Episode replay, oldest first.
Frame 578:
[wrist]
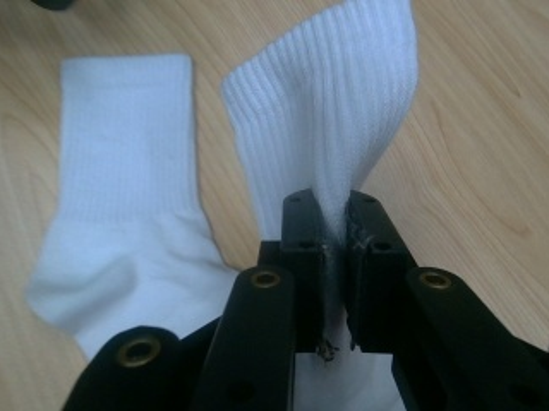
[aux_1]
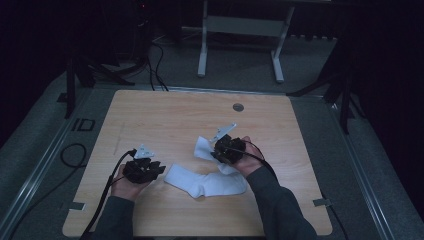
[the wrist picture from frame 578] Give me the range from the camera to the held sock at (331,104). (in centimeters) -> 9.5
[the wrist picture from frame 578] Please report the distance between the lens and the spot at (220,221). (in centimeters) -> 20.2
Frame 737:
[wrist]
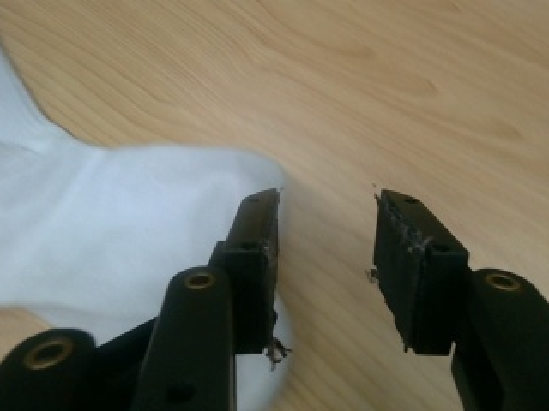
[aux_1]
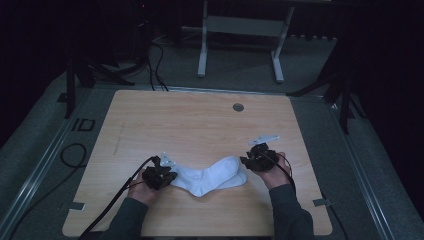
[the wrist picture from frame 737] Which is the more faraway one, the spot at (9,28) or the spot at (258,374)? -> spot at (9,28)
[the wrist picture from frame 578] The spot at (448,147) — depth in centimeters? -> 22.3
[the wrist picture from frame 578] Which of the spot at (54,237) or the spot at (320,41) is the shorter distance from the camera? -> spot at (320,41)
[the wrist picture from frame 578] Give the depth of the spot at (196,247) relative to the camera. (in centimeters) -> 19.1
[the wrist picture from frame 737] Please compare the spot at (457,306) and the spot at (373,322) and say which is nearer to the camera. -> spot at (457,306)
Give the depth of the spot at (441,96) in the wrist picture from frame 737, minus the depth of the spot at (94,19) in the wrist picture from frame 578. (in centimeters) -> -3.1
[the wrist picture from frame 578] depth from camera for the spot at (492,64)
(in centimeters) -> 24.3
